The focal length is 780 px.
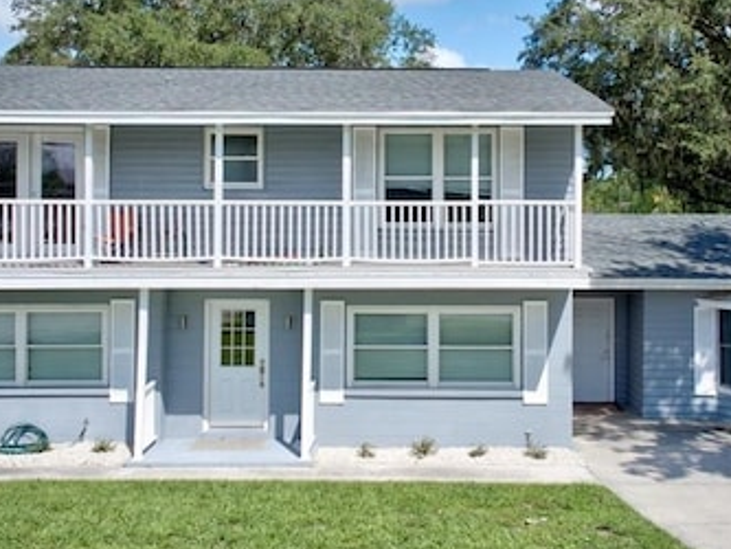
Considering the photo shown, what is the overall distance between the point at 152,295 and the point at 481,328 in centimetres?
511

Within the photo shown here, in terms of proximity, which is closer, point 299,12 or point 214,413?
point 214,413

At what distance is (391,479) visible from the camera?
10651mm

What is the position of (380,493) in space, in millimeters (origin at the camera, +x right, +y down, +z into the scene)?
(208, 2725, 10064)

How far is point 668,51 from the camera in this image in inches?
916

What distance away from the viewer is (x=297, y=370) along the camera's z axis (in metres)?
12.6

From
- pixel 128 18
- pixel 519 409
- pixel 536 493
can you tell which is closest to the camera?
pixel 536 493

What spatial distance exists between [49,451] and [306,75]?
7.95 m

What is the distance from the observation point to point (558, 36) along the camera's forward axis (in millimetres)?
24580

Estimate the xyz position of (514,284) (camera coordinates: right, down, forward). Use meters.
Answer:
(2.18, 0.13, 11.31)

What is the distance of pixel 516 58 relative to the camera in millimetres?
27319

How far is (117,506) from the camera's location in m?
9.62

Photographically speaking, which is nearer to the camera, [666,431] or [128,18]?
[666,431]

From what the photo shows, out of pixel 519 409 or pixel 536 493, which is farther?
pixel 519 409

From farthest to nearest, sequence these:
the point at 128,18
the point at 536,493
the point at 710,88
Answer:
the point at 128,18 → the point at 710,88 → the point at 536,493

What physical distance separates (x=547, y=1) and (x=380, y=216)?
58.3 feet

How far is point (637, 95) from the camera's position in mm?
24297

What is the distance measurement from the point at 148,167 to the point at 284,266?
2.96 meters

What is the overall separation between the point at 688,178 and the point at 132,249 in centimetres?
2076

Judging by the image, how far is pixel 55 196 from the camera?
510 inches

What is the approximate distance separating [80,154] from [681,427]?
11.1m

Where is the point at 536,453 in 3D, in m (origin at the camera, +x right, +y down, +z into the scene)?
(2.54, 2.62, 11.66)

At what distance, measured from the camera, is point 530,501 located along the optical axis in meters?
9.70
